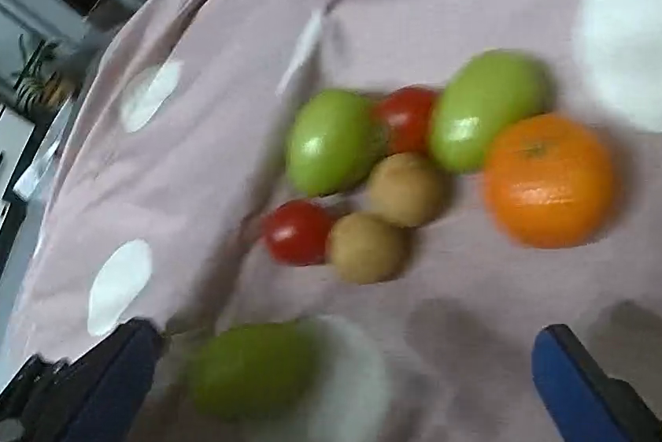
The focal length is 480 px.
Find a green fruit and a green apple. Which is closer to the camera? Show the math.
Green fruit: at (501, 87), depth ≈ 15.9 cm
Green apple: at (334, 148), depth ≈ 19.4 cm
Comparison: 15.9 < 19.4
Closer: green fruit
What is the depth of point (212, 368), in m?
0.17
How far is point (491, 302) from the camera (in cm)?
15.6
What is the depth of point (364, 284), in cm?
18.0
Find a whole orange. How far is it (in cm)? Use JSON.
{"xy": [549, 183], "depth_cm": 13.0}
